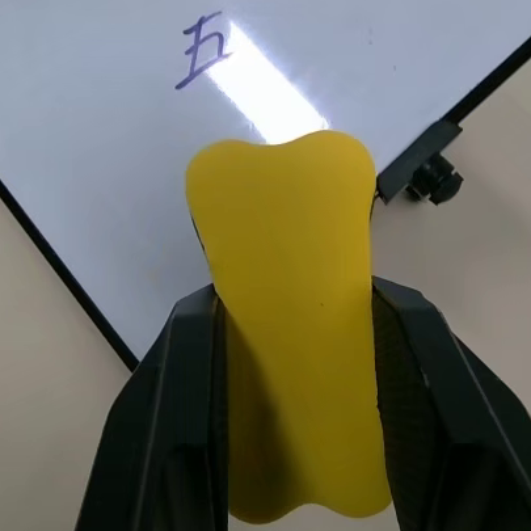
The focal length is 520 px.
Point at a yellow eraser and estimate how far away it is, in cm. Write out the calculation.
Location: (283, 201)
Edges: (278, 144), (300, 506)
Apparent span = √((300 − 278)² + (506 − 144)²) = 363 px
Real span ≈ 6.4 cm
Depth = focal length × real span ÷ apparent span = 520 × 6.4 ÷ 363 = 9.2 cm
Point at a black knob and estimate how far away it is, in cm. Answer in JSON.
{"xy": [433, 180], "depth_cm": 17.3}
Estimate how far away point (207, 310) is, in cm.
8.5
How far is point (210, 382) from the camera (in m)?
0.069
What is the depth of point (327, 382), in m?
0.089
